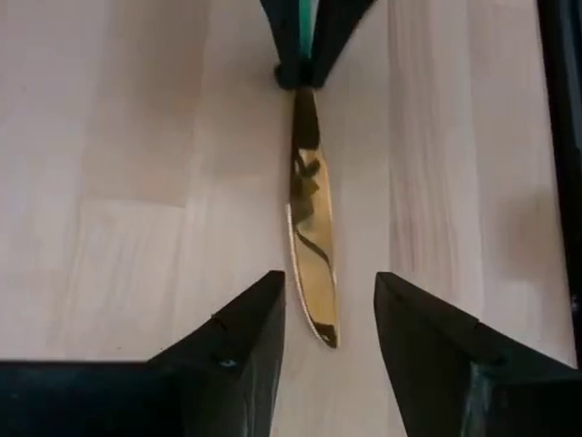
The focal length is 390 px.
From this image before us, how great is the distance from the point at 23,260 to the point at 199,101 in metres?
0.10

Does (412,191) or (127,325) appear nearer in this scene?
(127,325)

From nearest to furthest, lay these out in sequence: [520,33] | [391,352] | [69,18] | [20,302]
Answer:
[391,352] < [20,302] < [69,18] < [520,33]

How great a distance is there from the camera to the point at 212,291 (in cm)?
16.0

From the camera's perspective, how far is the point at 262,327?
0.243 ft

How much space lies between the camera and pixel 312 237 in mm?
171

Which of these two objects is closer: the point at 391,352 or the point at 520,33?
the point at 391,352

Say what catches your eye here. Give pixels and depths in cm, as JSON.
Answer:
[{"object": "knife", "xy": [312, 231], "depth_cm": 17.2}]

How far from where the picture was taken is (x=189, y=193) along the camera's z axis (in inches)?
6.62

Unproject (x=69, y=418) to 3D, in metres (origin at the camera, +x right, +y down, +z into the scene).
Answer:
(-0.020, 0.018, 0.035)

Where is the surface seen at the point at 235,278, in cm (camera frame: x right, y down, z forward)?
(-2.3, 2.5, 16.3)

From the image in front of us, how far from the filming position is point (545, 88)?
21.8 cm

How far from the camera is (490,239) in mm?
190

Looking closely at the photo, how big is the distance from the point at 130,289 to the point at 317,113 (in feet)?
0.38

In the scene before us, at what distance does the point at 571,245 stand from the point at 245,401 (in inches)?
7.91

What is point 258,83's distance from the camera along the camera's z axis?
0.19 meters

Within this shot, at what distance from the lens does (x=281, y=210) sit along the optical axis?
174 mm

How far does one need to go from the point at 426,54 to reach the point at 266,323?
0.19m
